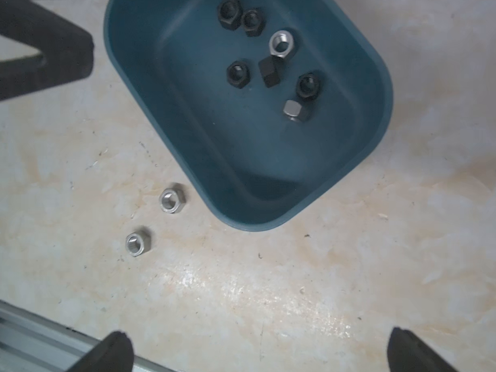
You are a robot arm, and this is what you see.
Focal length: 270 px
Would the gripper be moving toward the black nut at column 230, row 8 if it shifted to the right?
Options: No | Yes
No
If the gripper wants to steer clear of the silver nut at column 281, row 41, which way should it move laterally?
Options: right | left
left
